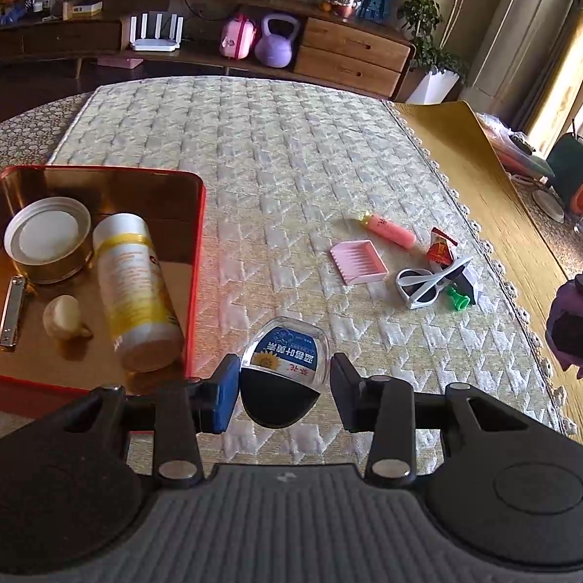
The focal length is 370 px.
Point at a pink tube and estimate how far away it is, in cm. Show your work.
Location: (389, 229)
Edges: (362, 217), (415, 243)
Size in the image = √((415 - 362)² + (243 - 217)²) = 59 px
Physical size ≈ 6.2 cm
Distance from the camera = focal length × physical size / size in the image = 370 × 6.2 / 59 = 38.9 cm
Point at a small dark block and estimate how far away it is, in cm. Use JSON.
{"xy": [469, 287], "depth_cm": 33.7}
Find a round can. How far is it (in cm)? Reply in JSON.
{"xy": [48, 243], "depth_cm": 24.1}
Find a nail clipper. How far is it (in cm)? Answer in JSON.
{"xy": [12, 314], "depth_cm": 21.0}
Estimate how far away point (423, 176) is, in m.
0.488
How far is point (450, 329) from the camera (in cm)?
31.4
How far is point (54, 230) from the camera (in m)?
0.249
